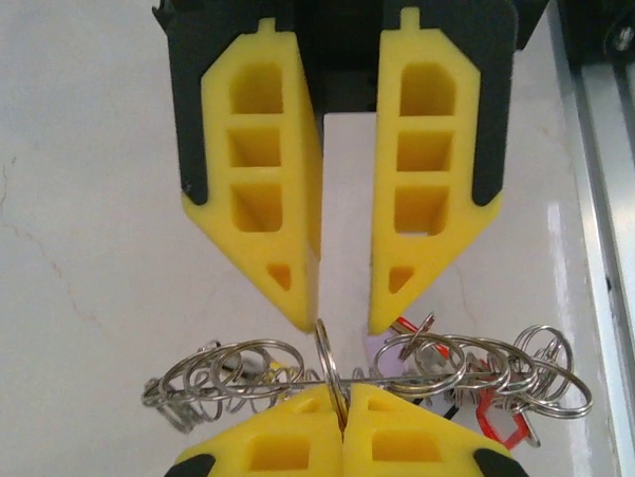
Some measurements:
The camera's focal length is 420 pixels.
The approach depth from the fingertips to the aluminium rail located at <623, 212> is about seven inches.
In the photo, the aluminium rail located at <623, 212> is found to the right of the gripper.
